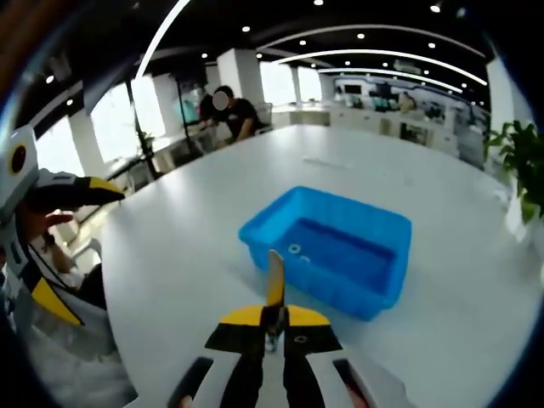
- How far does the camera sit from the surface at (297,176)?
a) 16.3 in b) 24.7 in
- a
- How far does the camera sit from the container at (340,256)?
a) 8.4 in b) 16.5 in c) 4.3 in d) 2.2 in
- a
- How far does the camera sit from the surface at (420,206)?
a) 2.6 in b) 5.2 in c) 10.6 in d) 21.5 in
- c
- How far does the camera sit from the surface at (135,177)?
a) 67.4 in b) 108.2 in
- a
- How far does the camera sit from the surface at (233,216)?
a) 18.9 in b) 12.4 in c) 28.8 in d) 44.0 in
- b
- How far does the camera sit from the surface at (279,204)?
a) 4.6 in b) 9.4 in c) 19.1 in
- b
